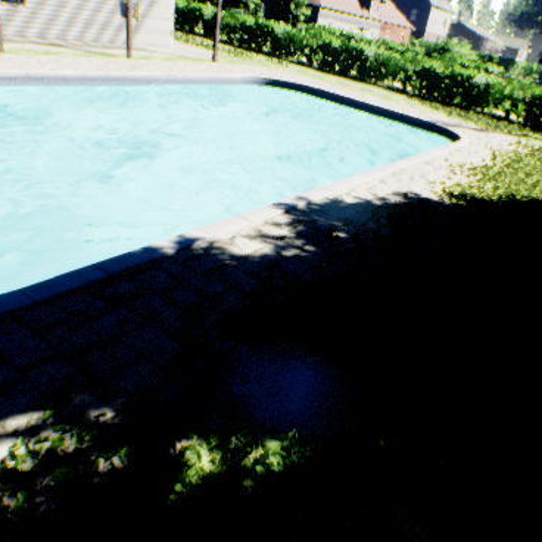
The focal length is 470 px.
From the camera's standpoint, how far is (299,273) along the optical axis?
6206mm

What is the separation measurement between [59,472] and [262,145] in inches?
830

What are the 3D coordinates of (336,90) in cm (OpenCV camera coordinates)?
(316, -842, 2205)

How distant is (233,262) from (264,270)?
41 cm

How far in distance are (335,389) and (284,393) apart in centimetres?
48

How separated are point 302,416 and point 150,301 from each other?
2.16 meters

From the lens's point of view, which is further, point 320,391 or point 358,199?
point 358,199

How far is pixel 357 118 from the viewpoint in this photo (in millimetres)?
20623

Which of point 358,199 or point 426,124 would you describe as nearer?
point 358,199

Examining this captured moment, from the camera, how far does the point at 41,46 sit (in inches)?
724

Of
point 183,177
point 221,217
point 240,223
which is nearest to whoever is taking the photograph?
point 240,223

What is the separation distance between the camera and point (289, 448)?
3620 mm

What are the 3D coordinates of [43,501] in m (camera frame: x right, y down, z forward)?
(-1.41, 1.45, 3.10)

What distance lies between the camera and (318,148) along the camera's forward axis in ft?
73.1

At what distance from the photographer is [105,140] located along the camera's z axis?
16.8 m

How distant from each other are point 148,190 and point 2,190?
358 cm

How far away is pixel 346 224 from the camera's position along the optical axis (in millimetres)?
7809

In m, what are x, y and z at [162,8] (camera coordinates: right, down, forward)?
(-4.99, -12.46, 23.43)

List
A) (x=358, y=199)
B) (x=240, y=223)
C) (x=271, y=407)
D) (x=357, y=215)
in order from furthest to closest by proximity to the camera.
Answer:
(x=358, y=199) → (x=357, y=215) → (x=240, y=223) → (x=271, y=407)

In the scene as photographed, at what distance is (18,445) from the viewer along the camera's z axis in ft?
11.2

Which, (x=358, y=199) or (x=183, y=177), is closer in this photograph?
(x=358, y=199)

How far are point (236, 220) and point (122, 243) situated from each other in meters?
4.66

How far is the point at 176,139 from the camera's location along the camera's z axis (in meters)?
19.2
